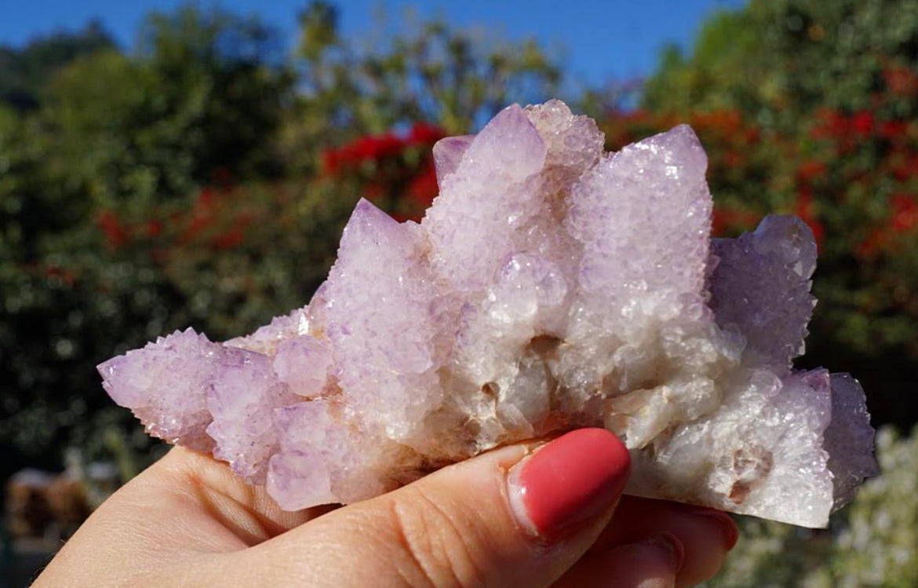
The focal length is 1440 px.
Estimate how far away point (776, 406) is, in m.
0.20
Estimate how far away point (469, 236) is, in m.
0.21
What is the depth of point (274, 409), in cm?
21.5
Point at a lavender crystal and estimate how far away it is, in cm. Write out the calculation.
Location: (534, 337)
Edges: (99, 370), (804, 326)
Size in pixels = sqrt((804 - 99)**2 + (370 - 326)**2) = 706 px
True size ~ 10.2 cm
Depth = focal length * true size / size in pixels = 1440 * 10.2 / 706 = 20.8 cm
